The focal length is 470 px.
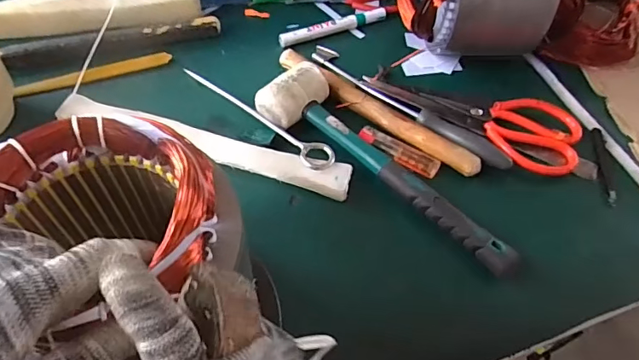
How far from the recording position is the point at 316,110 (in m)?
0.481

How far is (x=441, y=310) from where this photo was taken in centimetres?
39.7

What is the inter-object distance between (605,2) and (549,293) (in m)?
0.420

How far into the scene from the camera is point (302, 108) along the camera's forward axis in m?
0.479

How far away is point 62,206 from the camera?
0.297 meters

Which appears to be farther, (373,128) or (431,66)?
(431,66)

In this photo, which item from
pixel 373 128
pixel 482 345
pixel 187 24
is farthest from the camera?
pixel 187 24

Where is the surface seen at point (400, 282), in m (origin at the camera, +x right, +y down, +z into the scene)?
(0.070, 0.089, 0.412)

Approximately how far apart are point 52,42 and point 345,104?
33.7 cm

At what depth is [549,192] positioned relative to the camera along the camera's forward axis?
46.1cm

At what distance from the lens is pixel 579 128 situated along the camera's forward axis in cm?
48.6

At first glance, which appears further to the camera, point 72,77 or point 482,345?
point 72,77

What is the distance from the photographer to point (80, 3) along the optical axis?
21.63 inches

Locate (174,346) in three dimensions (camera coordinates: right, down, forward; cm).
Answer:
(-5.5, 6.3, 17.9)

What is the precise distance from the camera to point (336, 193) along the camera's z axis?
442 mm

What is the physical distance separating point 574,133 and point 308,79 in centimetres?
27.9

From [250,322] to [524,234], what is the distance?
1.070 ft

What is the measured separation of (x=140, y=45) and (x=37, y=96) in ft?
0.400

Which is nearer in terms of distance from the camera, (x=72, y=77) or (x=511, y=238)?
(x=511, y=238)

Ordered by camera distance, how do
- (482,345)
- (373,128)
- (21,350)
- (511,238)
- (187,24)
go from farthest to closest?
(187,24) → (373,128) → (511,238) → (482,345) → (21,350)

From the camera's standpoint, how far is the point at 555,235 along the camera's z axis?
1.444 ft

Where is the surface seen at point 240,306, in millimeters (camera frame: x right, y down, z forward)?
(-33, 54, 200)

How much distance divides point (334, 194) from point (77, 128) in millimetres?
233
